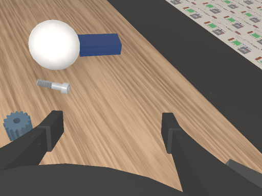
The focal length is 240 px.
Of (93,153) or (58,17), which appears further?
(58,17)

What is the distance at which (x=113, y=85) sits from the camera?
0.288m

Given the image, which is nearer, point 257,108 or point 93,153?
point 93,153

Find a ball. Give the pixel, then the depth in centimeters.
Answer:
(54, 45), 25.1 centimeters

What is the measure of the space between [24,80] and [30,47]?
3.9 cm

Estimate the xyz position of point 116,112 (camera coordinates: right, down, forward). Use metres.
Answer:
(-0.016, 0.016, 0.261)

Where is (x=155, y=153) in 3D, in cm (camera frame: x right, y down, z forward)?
(2.4, 5.5, 23.4)

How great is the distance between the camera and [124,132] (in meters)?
0.245

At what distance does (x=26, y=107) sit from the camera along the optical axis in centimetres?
24.8

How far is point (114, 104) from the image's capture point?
0.269 m

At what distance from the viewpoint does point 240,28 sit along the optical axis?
204.6 cm

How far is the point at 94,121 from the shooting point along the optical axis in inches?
9.81

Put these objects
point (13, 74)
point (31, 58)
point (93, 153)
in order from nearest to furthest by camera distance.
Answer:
point (93, 153) < point (13, 74) < point (31, 58)

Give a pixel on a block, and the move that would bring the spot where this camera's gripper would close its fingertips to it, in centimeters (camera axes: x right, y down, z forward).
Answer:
[99, 44], offset (-2.8, -8.7, 14.8)

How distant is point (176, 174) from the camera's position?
0.222 metres

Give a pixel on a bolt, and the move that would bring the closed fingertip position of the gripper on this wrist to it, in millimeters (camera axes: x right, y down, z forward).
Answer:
[55, 86], offset (-70, -30, 97)

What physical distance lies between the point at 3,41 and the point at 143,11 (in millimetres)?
232

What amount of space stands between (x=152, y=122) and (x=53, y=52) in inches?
5.07

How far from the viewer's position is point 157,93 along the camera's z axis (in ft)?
0.952

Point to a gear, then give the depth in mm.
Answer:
(17, 124), 209 mm

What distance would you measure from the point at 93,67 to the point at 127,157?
5.14 inches
